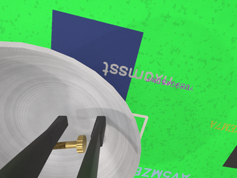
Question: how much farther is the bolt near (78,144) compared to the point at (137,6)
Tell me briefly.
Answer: The bolt near (78,144) is farther by 2.4 cm.

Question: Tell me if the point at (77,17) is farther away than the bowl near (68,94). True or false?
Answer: false

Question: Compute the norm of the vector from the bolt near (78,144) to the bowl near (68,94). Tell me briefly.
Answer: Approximately 5.6 cm.

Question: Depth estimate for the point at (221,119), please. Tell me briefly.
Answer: I'd estimate 15.7 cm.

